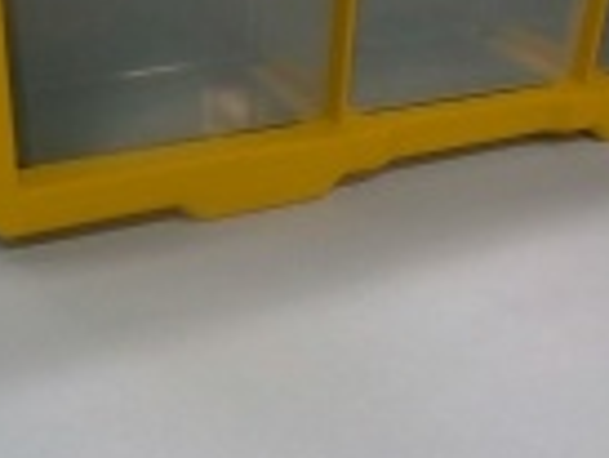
[request] Tell me how far into the scene the surface at (175, 451) sits, measured from the camera. I need it in cm.
[reply] 23.7 cm.
[request] Would you say the surface at (557, 251) or the surface at (526, 122) is farther from the camera?
[reply] The surface at (526, 122), by depth.
[request] closer to camera: the surface at (380, 33) or the surface at (166, 304)?
[reply] The surface at (166, 304) is nearer the lens.
[request] Find the distance between the surface at (233, 220) and the camera. I need it in cm.
[reply] Estimated at 33.9 cm.
[request] Range to the surface at (535, 82)? I need it in cm.
[reply] Looks like 40.6 cm.
[request] Checking: how far is the surface at (233, 220) from the surface at (557, 251)? I need it in cm.
[reply] It comes to 11.3 cm.
